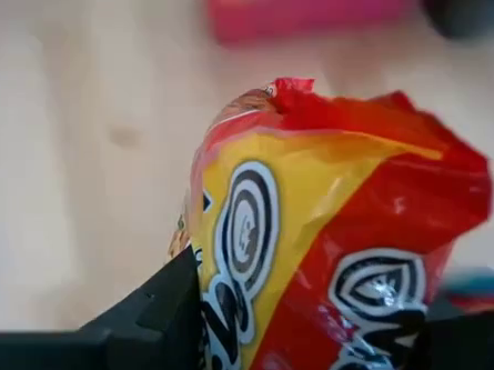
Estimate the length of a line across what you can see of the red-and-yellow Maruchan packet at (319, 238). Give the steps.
Physical size ≈ 5.5 cm
Edges: (190, 238), (455, 238)
Size in the image = 455 − 190 = 265 px
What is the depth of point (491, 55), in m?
0.30
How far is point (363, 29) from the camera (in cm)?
31.3
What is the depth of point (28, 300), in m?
0.27
